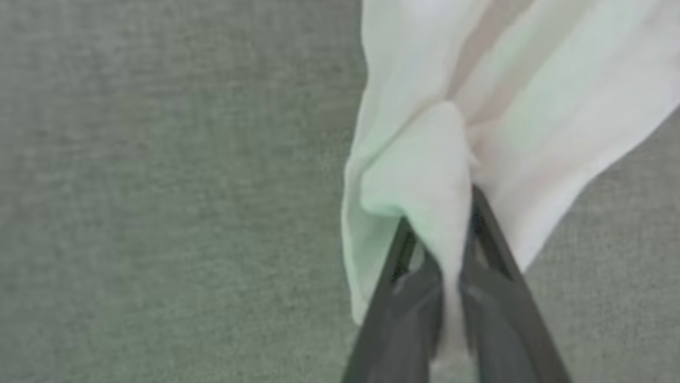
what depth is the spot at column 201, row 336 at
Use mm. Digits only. 138
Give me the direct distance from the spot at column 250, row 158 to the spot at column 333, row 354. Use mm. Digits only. 54
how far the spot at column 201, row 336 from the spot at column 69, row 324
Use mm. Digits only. 30
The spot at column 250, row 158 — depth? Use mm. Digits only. 123
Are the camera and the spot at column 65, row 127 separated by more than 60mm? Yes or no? yes
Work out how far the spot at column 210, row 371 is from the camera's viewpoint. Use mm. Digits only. 141
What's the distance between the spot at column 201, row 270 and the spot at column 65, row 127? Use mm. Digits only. 43
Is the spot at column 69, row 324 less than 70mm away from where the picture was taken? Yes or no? no
